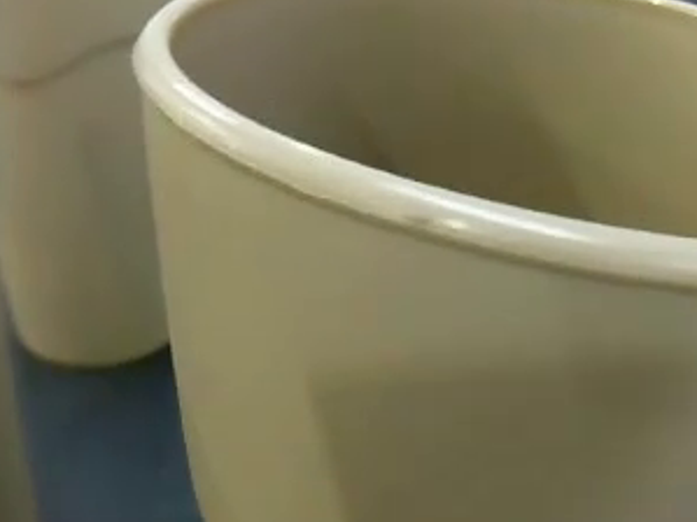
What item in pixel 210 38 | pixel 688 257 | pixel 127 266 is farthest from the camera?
pixel 127 266

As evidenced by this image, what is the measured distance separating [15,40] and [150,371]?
122mm

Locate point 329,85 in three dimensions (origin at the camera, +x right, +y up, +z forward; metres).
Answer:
(-0.003, 0.023, 0.108)

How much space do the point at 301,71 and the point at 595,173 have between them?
0.141 ft

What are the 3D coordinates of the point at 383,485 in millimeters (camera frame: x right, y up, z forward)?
(2, -16, 60)

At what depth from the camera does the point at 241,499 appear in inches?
2.85

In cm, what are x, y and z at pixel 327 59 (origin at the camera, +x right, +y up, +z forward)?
(-0.3, 2.6, 10.6)

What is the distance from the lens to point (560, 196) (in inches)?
4.65

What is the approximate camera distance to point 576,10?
108mm

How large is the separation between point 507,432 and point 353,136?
0.216 ft

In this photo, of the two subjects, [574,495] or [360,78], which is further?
[360,78]

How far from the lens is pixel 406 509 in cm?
6.1

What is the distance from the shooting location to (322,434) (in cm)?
6.0

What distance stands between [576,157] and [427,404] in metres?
0.071

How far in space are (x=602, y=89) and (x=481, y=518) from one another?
0.070m

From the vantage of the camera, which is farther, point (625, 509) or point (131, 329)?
point (131, 329)

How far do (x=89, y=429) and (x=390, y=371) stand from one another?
8.87 inches

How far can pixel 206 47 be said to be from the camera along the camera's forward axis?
0.090 meters

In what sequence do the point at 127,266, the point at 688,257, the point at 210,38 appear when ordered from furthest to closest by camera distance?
the point at 127,266 → the point at 210,38 → the point at 688,257

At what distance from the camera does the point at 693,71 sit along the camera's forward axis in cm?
10.1

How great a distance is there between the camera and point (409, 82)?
0.370 ft

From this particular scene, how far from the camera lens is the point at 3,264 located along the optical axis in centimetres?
26.9

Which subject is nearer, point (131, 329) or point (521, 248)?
point (521, 248)
